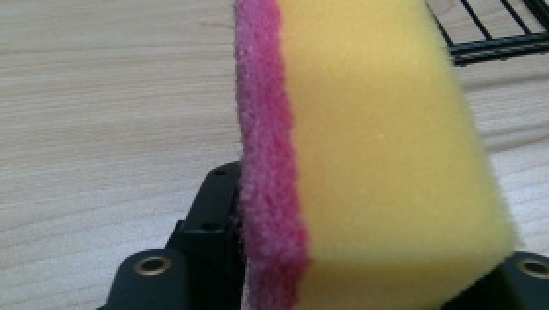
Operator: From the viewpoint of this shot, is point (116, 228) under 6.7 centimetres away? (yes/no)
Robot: no
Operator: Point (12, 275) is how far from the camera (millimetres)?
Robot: Looks like 150 millimetres.
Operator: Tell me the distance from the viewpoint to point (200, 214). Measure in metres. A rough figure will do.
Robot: About 0.08 metres from the camera.
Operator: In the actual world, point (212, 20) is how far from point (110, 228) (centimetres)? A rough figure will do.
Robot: Looks like 12 centimetres.
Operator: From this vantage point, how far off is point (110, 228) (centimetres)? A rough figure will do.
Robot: Somewhere near 16 centimetres.
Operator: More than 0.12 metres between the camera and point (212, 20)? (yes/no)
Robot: yes
